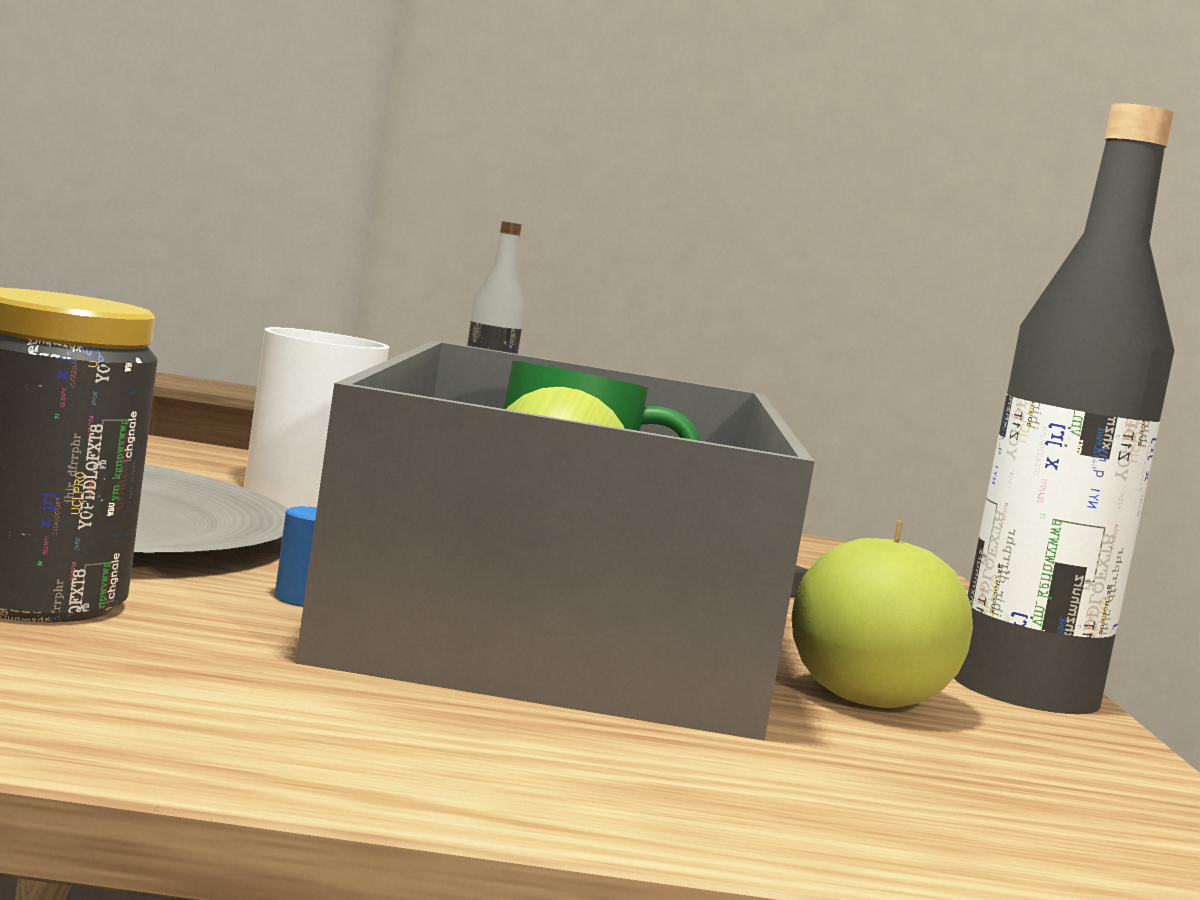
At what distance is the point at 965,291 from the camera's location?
3.481 meters

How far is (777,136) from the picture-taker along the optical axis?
12.409ft

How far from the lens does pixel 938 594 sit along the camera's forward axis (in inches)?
28.44

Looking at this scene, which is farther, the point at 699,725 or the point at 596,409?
the point at 596,409

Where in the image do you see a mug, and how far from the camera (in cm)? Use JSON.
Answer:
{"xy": [299, 408], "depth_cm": 98.8}

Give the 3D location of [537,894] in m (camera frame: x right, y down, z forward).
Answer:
(-0.020, 0.141, 0.506)

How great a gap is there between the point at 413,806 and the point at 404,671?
0.465 feet

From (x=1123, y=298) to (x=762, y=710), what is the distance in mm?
283

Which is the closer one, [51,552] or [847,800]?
[847,800]

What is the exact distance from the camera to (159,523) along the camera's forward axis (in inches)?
34.50

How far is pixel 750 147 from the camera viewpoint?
12.566 feet

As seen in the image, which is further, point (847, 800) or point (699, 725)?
point (699, 725)

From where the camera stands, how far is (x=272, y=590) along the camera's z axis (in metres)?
0.787

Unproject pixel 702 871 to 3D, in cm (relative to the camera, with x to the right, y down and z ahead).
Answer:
(3.3, 13.7, 51.7)

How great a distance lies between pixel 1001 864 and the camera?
1.864 ft

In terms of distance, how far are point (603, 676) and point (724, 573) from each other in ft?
0.219

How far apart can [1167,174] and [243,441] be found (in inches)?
76.25

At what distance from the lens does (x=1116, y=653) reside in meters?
3.274
